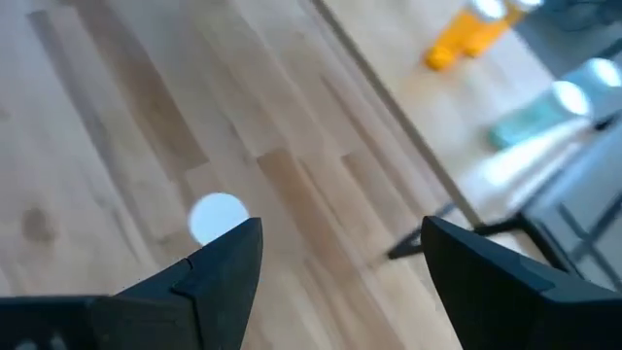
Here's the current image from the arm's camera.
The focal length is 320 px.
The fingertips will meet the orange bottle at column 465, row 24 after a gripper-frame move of 0.098 m right, 0.078 m up and 0.158 m forward.
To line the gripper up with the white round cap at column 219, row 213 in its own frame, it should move 0.089 m left and 0.062 m down.
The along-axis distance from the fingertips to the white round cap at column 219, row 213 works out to 0.130 m.
